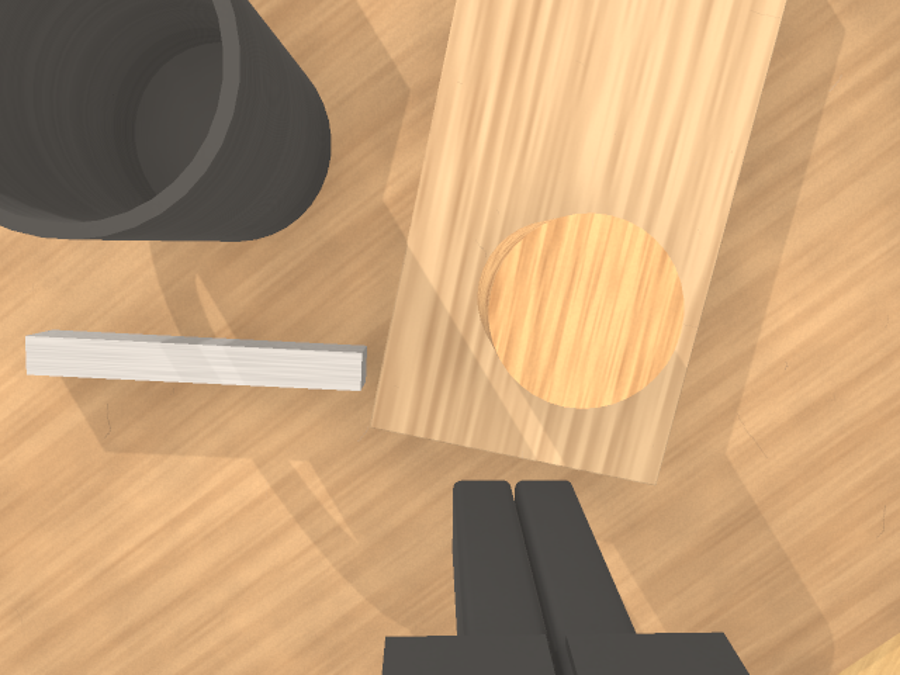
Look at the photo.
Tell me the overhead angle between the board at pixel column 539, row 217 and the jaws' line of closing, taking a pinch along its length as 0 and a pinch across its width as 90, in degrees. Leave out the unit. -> 78
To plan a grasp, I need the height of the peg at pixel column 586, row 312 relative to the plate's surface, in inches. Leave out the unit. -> 2
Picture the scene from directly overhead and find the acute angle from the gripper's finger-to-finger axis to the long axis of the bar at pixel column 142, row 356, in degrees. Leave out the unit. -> 3
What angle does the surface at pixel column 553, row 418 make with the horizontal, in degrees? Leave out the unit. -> 0
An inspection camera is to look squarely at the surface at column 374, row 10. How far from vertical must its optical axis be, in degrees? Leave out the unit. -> 0
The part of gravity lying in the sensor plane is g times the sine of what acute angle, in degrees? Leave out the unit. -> 8
